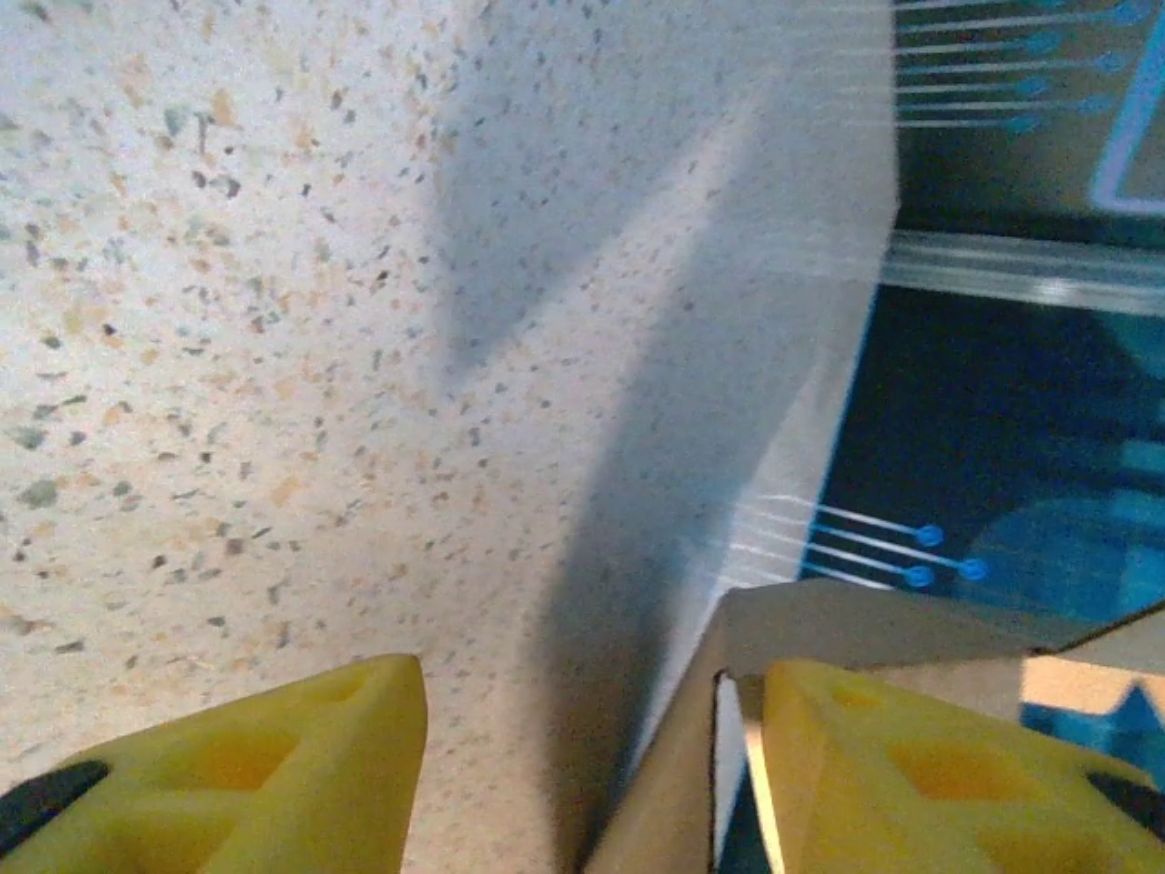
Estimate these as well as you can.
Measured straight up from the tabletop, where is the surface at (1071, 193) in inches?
5.1 inches

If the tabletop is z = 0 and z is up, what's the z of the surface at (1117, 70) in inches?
5.0 inches

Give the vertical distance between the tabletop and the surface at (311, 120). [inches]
0.0 inches

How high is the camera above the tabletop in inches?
3.6 inches

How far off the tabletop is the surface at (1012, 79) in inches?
2.9 inches

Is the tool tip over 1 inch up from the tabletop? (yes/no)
yes

